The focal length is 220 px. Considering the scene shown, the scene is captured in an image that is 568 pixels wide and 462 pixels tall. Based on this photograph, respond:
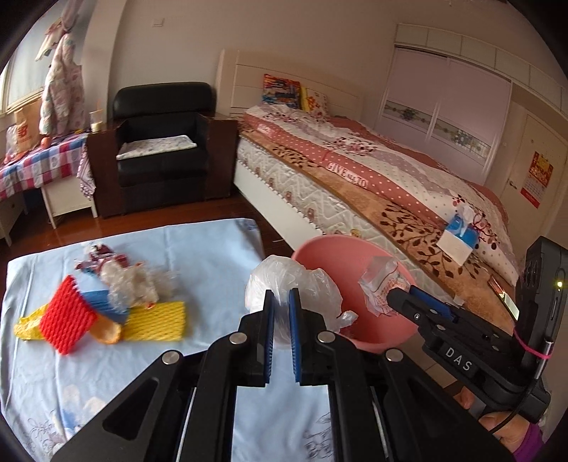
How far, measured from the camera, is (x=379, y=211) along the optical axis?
60.6cm

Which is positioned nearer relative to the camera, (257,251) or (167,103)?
(257,251)

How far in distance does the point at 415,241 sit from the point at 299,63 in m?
2.007

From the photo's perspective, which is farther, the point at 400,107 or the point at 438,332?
the point at 400,107

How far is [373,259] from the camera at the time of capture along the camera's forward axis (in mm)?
185

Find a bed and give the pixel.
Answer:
(390, 185)

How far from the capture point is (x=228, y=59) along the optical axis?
128.6cm

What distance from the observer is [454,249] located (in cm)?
44.4

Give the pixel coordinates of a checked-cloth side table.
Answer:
(32,167)

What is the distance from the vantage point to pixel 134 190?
102.9cm

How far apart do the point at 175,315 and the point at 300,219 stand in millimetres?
740

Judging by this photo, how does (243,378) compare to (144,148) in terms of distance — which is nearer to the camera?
(243,378)

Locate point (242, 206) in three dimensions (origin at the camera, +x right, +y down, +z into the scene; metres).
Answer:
(-0.263, -0.230, 1.417)

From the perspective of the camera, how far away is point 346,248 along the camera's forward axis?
0.401m

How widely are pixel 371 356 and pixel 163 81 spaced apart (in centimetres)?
200.1

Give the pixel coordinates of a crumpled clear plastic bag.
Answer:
(294,284)

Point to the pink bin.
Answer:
(376,331)

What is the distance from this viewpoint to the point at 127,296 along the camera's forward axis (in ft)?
0.675

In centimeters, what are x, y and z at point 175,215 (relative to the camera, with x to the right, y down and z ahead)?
(-64.6, -15.7, 120.6)

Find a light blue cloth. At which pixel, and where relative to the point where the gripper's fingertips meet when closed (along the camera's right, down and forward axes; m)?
[206,249], offset (-0.126, -0.022, 0.215)

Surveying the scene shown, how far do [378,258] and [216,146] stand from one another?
1.246 metres

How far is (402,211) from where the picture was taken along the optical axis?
608mm

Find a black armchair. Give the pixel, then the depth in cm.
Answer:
(159, 149), 102.1 cm
